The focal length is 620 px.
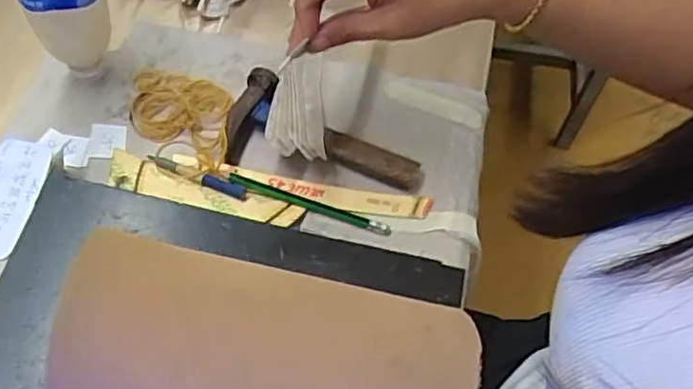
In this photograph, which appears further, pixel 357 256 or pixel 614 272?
pixel 357 256

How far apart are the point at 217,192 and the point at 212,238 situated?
7.0 cm

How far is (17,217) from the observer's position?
45.0cm

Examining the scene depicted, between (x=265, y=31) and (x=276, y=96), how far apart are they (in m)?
0.111

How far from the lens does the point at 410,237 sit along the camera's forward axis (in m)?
0.496

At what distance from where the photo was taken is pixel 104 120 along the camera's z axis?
1.708 ft

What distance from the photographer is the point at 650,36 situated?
17.85 inches

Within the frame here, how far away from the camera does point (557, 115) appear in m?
1.508

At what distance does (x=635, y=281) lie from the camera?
27.6cm

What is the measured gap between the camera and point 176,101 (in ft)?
1.727

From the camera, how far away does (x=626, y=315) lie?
27.2 centimetres

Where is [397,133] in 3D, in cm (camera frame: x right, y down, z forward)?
(3.7, -4.9, 55.7)

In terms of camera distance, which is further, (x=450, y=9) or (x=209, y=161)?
(x=209, y=161)

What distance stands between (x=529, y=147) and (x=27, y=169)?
1.270m

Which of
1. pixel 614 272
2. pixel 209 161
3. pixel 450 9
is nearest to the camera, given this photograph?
pixel 614 272

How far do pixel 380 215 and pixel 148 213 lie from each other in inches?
7.13

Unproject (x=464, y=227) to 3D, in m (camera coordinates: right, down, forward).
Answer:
(0.086, 0.028, 0.512)

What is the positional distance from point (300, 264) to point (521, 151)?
3.962 feet

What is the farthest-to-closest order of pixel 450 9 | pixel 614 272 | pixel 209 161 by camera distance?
1. pixel 209 161
2. pixel 450 9
3. pixel 614 272

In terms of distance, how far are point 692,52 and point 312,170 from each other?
253mm

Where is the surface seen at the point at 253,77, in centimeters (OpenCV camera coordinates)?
(-8.1, -9.7, 53.4)

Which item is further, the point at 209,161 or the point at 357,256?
the point at 209,161

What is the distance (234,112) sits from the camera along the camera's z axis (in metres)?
0.516
